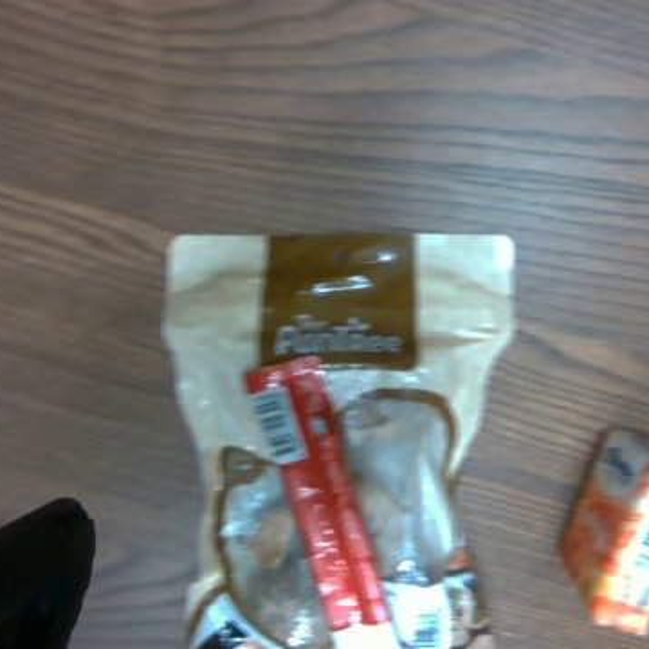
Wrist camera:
- I'm aiming for the packet at pixel column 637, row 516: left or right from here?
= right
- how far in front of the tool tip is the packet at pixel column 637, row 516, along the approach
In metres, please. Leave out the unit.
= 0.113
